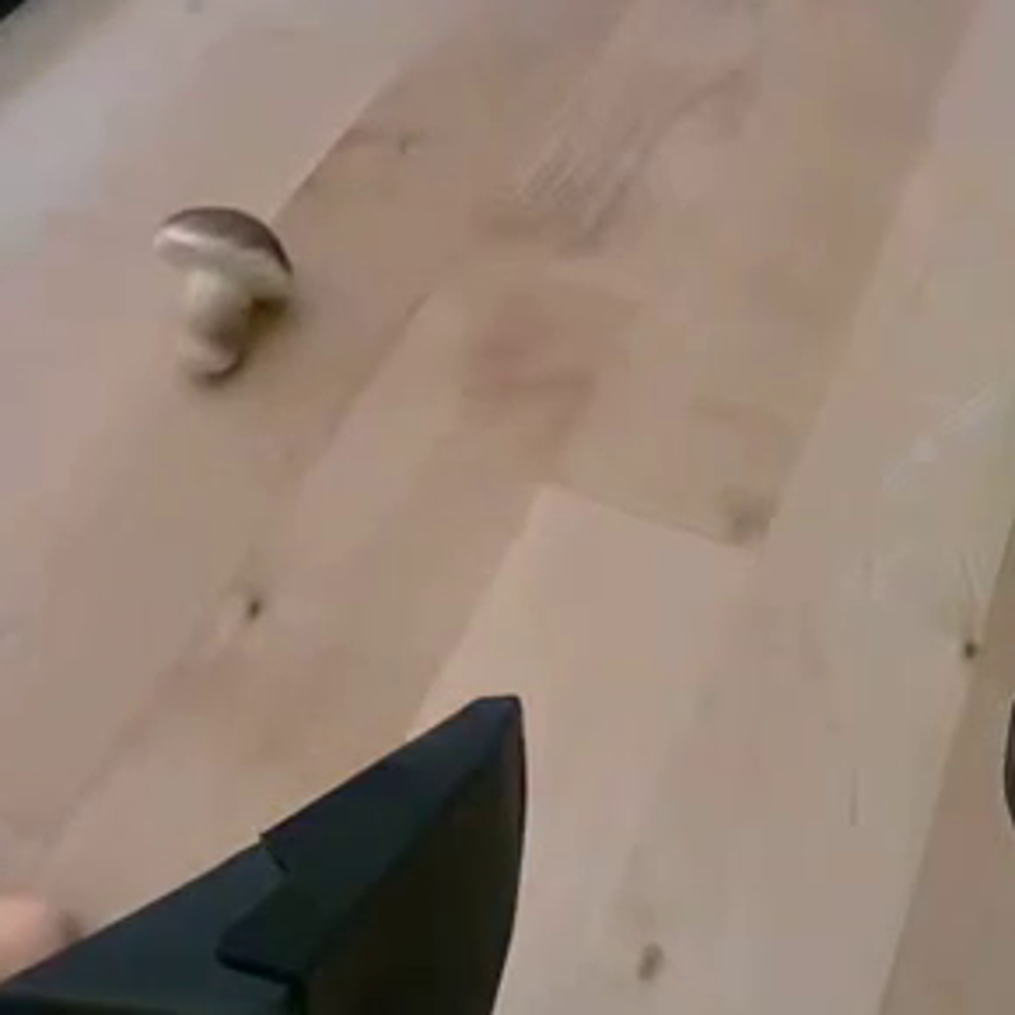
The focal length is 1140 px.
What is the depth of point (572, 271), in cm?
26.9
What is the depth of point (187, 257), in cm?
23.8
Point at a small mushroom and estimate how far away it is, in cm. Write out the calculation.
Position in the image: (218, 243)
Endpoints: (207, 207), (249, 344)
Span in pixels = √((249 − 207)² + (344 − 207)²) = 143 px
True span ≈ 2.9 cm
Depth = focal length × true span ÷ span in pixels = 1140 × 2.9 ÷ 143 = 23.1 cm
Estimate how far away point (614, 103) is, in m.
0.304
